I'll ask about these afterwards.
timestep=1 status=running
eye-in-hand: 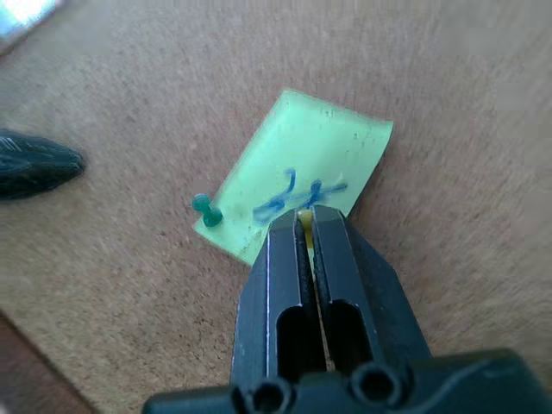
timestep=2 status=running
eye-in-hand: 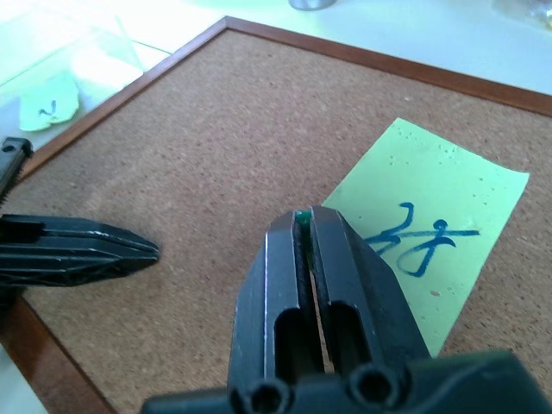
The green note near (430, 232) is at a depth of 7 inches.
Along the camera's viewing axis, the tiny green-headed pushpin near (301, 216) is 4 inches out.
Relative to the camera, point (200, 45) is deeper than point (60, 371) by 6 inches.
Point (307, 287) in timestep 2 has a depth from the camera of 3 inches.
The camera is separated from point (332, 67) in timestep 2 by 10 inches.
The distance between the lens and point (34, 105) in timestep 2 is 11 inches.
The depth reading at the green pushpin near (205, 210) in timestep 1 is 5 inches.
